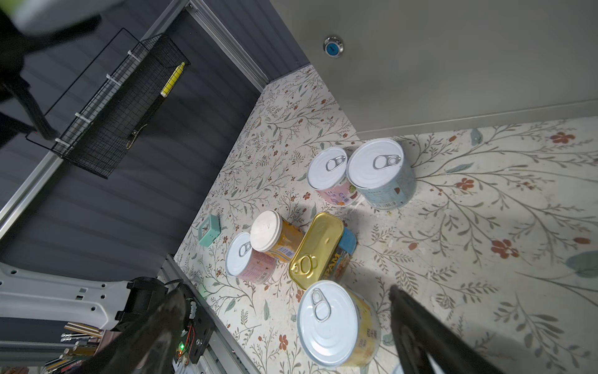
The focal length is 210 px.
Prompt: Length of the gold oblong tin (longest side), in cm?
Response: 10.0 cm

